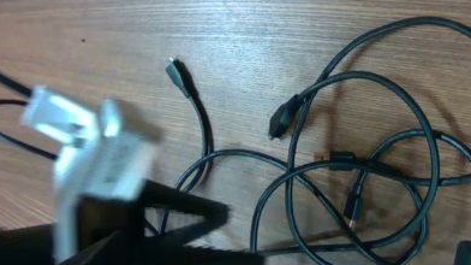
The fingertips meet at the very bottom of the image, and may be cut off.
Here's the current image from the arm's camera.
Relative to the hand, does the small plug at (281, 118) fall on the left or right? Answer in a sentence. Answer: Relative to the end effector, the small plug at (281, 118) falls on the left.
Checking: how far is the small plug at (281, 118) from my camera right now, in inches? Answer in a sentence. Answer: The camera is separated from the small plug at (281, 118) by 12.8 inches.
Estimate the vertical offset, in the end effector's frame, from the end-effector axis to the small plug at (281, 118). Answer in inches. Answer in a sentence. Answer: The up/down move of the end effector in its own frame that lines it up with the small plug at (281, 118) is 2.6 inches down.
